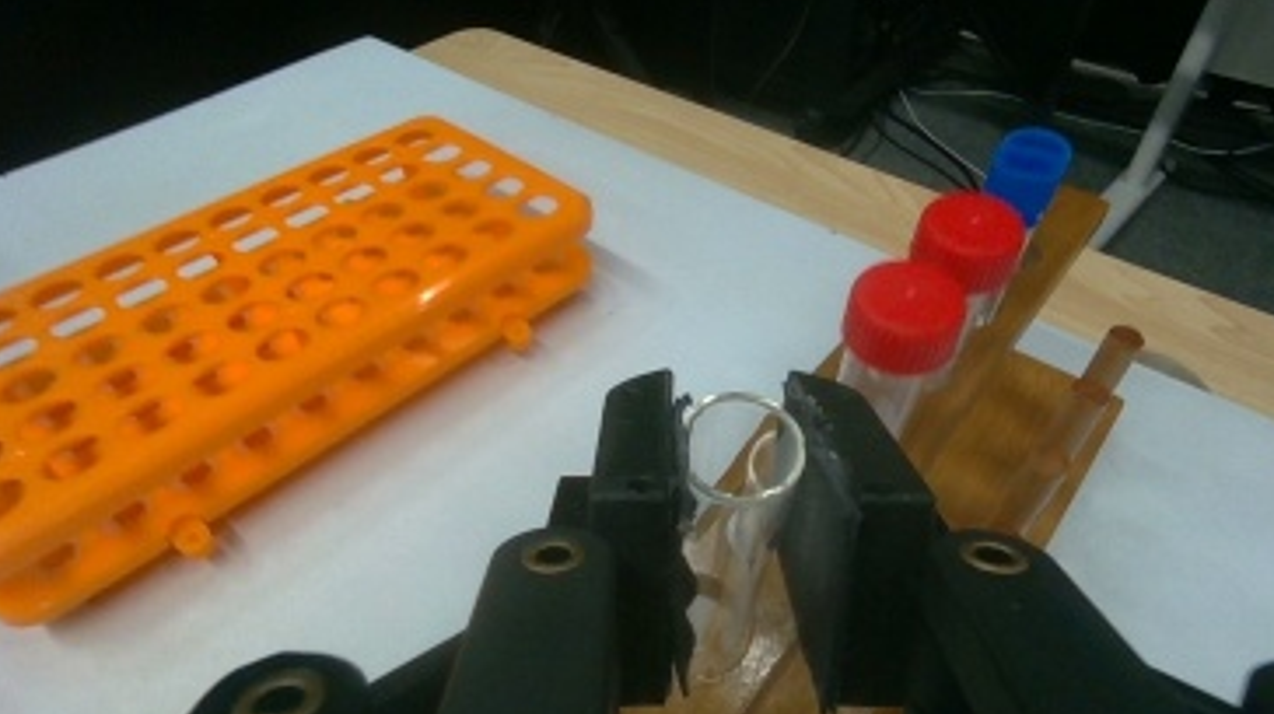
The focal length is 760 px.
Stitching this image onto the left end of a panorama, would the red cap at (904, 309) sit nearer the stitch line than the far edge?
Yes
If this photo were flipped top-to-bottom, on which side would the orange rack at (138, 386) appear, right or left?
Left
